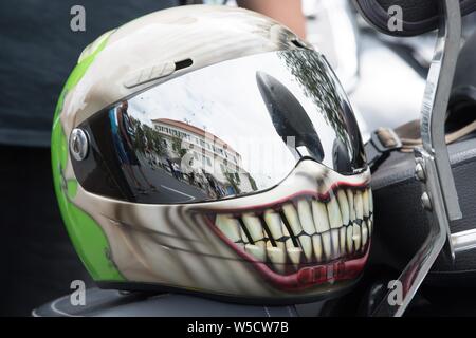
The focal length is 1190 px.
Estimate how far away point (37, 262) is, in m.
1.499
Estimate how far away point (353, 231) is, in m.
1.114
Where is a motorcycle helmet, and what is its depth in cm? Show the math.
Location: (211, 161)
Edge pixels: (68, 81), (369, 246)
Size in pixels = √((369 - 68)² + (246 - 81)²) = 343 px
Actual size ≈ 32.0 cm
Depth = focal length · actual size / size in pixels = 1190 · 32.0 / 343 = 111.0 cm
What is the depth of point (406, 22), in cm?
104.8
